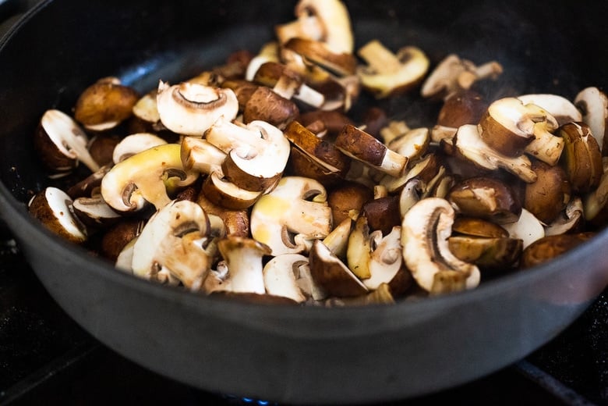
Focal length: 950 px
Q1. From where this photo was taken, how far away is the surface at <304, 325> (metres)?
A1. I'd estimate 0.358 metres.

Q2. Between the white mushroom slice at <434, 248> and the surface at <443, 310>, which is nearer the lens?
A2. That would be the surface at <443, 310>.

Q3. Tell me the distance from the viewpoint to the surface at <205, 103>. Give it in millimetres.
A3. Looks like 487 millimetres.

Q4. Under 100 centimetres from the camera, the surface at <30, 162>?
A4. Yes.

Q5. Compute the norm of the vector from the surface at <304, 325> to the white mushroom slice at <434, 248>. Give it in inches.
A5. Somewhere around 3.6 inches.

